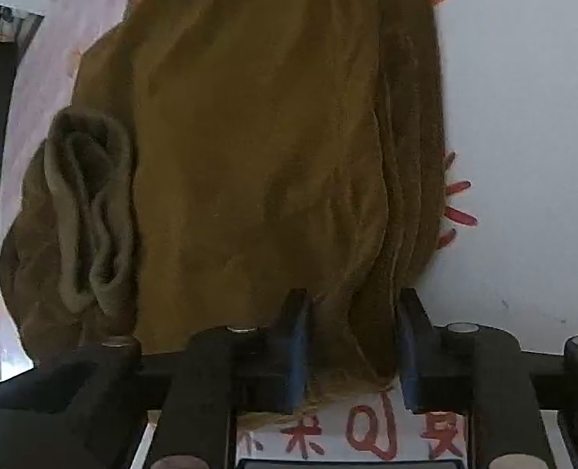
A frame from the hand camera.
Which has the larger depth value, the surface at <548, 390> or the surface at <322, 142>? The surface at <322, 142>.
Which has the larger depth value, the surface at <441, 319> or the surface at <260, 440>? The surface at <260, 440>.
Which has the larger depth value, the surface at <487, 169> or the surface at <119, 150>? The surface at <119, 150>.
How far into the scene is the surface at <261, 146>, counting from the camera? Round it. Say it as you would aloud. Twenty-one centimetres.
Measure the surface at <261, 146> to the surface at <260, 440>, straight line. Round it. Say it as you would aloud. Eleven centimetres.
